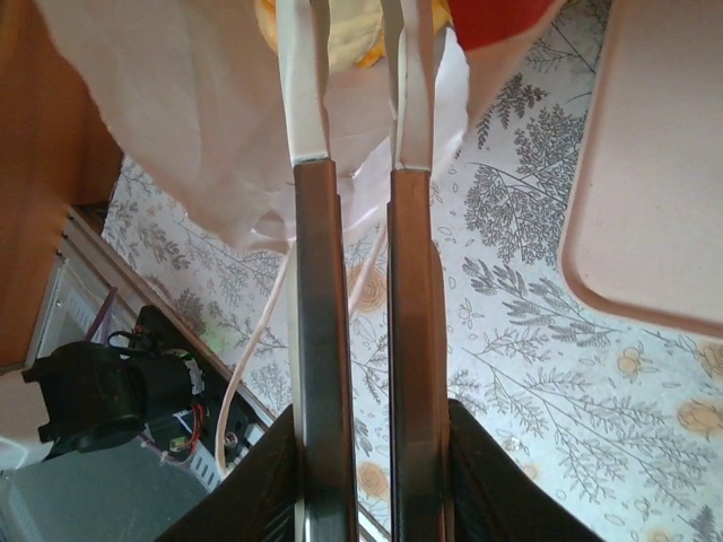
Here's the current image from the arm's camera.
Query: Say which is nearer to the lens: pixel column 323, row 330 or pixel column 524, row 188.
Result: Pixel column 323, row 330
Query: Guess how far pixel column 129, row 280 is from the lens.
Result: 0.534 m
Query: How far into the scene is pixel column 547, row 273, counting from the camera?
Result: 0.290 m
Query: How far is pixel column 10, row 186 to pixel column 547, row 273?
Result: 0.615 m
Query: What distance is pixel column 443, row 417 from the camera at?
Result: 0.076 m
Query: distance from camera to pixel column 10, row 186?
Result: 0.534 m
